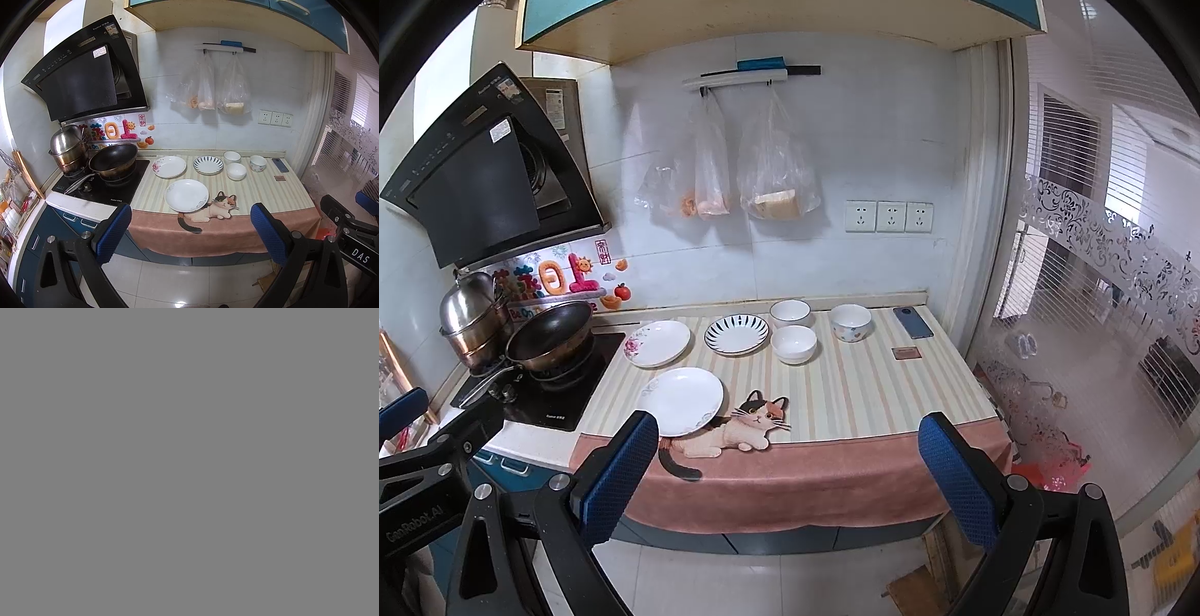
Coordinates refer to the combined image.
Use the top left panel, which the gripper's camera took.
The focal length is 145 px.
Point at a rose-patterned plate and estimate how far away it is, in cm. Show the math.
Location: (169, 167)
Edge pixels: (152, 168), (186, 166)
Apparent size = √((186 - 152)² + (168 - 166)²) = 34 px
Real size ≈ 21.1 cm
Depth = focal length × real size / apparent size = 145 × 21.1 / 34 = 90.0 cm
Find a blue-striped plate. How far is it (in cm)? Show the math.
Location: (208, 165)
Edge pixels: (193, 165), (223, 165)
Apparent size = 223 - 193 = 30 px
Real size ≈ 18.9 cm
Depth = focal length × real size / apparent size = 145 × 18.9 / 30 = 91.3 cm
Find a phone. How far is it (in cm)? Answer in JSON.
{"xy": [280, 165], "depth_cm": 85.8}
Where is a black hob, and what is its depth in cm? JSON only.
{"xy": [112, 189], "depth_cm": 71.5}
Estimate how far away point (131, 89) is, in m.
0.644
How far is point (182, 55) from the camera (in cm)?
62.6
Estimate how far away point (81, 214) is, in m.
0.560
